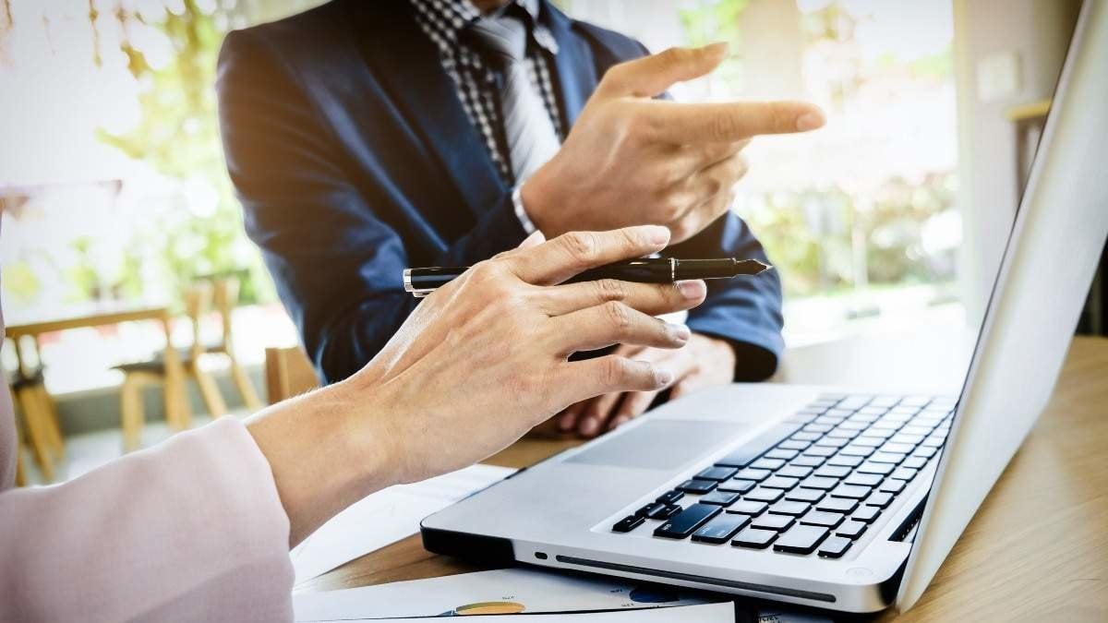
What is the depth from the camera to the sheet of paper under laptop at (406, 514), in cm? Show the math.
Opposite edges: (294, 570), (512, 468)
True size across the line of sight ≈ 15.7 cm
Size in pixels = √((512 - 294)² + (570 - 468)²) = 241 px
Focal length ≈ 830 px
Distance = focal length × true size / size in pixels = 830 × 15.7 / 241 = 54.1 cm
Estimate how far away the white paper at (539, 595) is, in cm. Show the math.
Opposite edges: (294, 600), (730, 603)
True size across the line of sight ≈ 20.2 cm
Size in pixels = √((730 - 294)² + (603 - 600)²) = 436 px
Distance = focal length × true size / size in pixels = 830 × 20.2 / 436 = 38.5 cm
